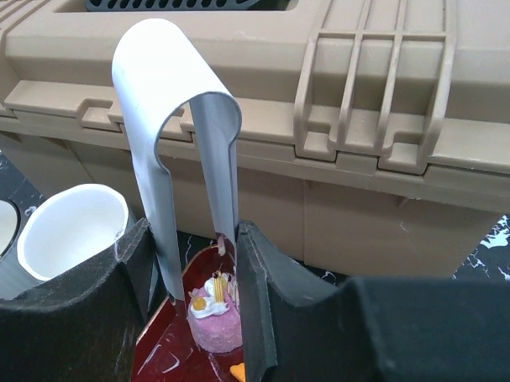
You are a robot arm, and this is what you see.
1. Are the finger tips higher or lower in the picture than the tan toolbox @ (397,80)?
lower
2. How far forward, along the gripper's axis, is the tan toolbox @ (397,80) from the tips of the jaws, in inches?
1.9 in
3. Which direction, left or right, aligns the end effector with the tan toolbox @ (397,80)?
right
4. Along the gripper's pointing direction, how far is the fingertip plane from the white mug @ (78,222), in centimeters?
7.1 cm
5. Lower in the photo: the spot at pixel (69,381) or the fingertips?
the spot at pixel (69,381)
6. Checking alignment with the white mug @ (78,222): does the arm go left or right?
left
